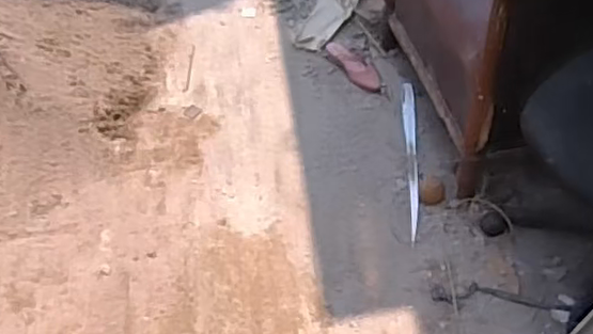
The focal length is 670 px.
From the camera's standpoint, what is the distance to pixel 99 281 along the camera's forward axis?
5.515ft

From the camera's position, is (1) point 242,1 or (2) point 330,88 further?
(1) point 242,1

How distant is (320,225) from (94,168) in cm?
66.6

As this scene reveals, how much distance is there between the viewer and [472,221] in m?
1.672

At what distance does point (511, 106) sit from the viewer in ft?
4.702

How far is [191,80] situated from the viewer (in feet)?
6.915

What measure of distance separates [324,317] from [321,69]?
83.0cm

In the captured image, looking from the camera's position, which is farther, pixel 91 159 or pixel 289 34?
pixel 289 34

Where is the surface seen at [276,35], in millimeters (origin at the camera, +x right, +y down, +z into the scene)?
(-66, -430, 2199)

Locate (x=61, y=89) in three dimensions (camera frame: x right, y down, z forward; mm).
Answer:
(-672, -223, 1923)

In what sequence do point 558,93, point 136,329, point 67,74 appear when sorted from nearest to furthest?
point 558,93
point 136,329
point 67,74

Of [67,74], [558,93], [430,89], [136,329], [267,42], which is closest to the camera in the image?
[558,93]

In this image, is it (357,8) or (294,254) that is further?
(357,8)

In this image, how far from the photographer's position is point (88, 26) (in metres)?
2.135

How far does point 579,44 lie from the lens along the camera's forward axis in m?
1.312

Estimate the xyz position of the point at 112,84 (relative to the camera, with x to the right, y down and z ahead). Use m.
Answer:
(-0.552, -0.247, 2.019)

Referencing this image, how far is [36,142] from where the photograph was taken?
189.0 centimetres

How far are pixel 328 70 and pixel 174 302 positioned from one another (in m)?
0.864

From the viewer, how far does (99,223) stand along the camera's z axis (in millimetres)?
1784

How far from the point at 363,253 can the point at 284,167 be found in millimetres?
357

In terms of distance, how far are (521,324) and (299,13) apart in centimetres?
124.4

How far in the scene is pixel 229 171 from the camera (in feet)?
6.106

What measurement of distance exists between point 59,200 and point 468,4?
1.187 m
